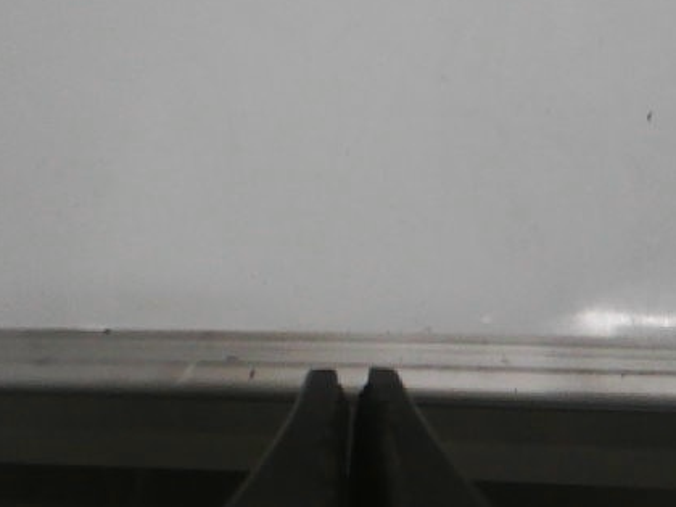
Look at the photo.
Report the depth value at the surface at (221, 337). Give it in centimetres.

25.5 cm.

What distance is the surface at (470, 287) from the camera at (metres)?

0.246 m, roughly.

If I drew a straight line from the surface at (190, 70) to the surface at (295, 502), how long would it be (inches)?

Roughly 8.2 in in a straight line.

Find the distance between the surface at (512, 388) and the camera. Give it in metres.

0.237 m, roughly.

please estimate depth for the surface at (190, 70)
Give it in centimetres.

Close to 26.5 cm.

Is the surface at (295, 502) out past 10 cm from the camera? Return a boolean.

False

